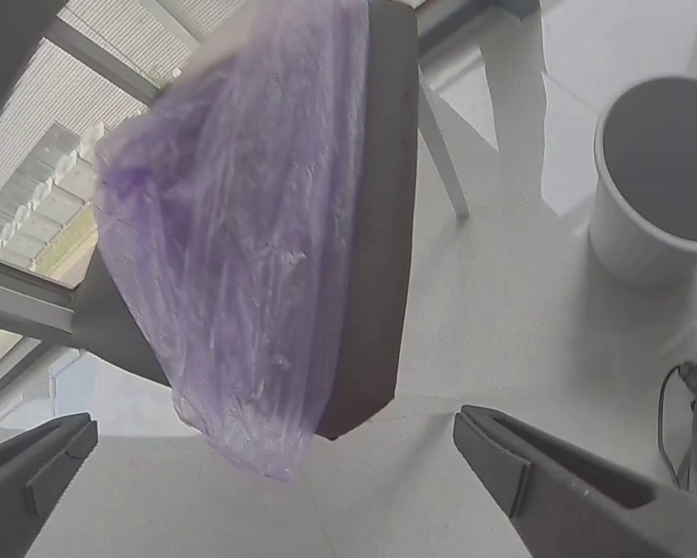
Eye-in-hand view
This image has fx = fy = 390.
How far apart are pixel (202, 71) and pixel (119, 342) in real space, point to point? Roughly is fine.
The distance from pixel (202, 71) to pixel (119, 342) is 29 cm.
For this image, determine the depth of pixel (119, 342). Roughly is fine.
Relative to the camera, pixel (119, 342) sits at a depth of 33 cm.
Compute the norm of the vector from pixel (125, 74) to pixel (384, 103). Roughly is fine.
The actual distance between pixel (125, 74) and pixel (384, 103) is close to 40 cm.
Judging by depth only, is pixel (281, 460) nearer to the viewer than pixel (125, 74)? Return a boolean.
true
